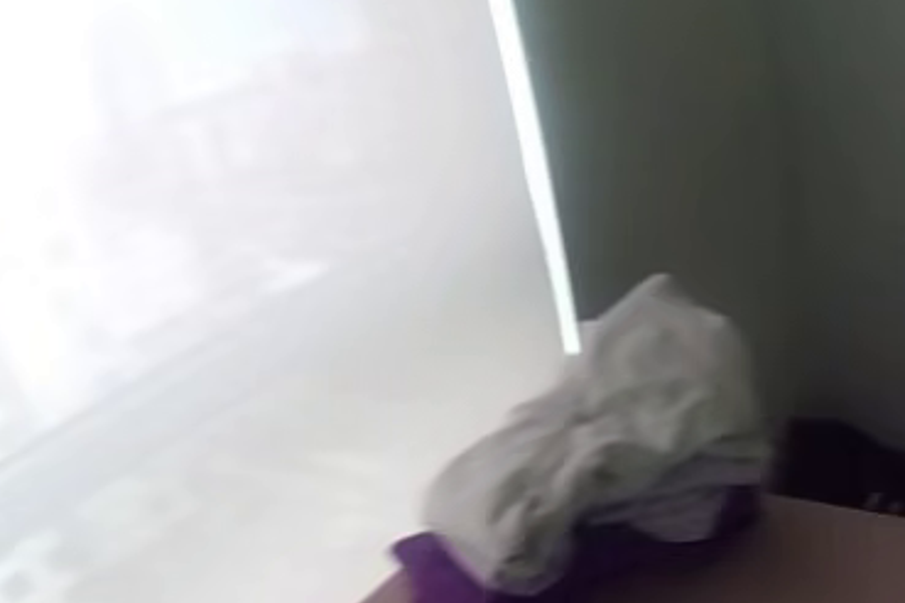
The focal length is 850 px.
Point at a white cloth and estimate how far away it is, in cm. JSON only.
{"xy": [629, 447], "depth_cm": 60.0}
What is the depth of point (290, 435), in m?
0.877
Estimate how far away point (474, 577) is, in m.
0.645
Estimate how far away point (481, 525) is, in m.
0.600
